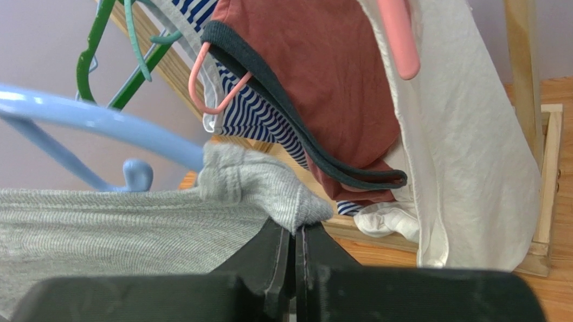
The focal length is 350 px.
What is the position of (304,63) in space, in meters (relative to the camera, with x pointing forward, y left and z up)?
(0.309, -0.016, 0.086)

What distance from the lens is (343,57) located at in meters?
0.346

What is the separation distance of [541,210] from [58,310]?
475 mm

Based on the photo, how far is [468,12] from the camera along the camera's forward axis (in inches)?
9.52

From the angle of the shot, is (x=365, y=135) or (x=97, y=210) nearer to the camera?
(x=97, y=210)

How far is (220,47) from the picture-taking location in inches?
9.64

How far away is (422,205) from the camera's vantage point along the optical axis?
0.949 ft

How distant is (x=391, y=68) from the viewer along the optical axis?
0.653ft

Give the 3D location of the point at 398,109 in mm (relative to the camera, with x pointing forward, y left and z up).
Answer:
(219, -71, 33)

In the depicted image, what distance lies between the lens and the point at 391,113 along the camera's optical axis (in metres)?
0.436

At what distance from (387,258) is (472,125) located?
28.8 centimetres

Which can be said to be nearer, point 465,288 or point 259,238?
point 465,288

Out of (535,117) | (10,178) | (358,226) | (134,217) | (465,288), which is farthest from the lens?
(10,178)

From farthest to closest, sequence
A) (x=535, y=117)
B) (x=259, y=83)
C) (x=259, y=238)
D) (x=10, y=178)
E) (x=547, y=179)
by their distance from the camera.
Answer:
(x=10, y=178) > (x=547, y=179) > (x=535, y=117) > (x=259, y=83) > (x=259, y=238)

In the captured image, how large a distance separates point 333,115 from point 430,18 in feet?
0.467

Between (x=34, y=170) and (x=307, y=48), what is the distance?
72.3cm

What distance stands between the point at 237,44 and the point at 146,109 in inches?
30.37

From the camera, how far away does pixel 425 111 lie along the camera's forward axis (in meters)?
0.243

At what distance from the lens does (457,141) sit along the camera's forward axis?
27.5 centimetres

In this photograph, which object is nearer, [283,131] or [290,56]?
[290,56]

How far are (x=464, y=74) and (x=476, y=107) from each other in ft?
0.110

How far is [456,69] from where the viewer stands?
245 millimetres

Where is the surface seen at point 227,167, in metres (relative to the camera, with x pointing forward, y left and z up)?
(0.123, 0.021, -0.002)
